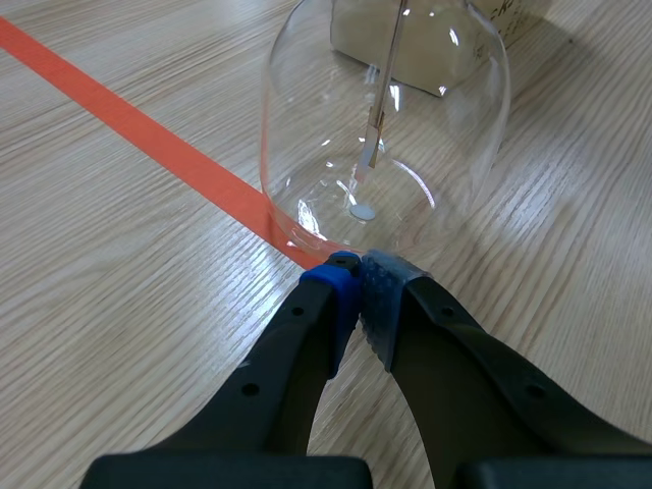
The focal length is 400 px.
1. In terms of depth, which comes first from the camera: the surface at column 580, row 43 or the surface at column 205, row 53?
That would be the surface at column 205, row 53.
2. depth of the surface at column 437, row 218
196 mm or so.
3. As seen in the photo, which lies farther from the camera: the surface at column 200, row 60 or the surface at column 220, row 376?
The surface at column 200, row 60, I'd say.
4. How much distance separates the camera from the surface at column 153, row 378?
The depth is 143 mm.
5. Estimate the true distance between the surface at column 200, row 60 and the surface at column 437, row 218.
Straight line: 190 mm.
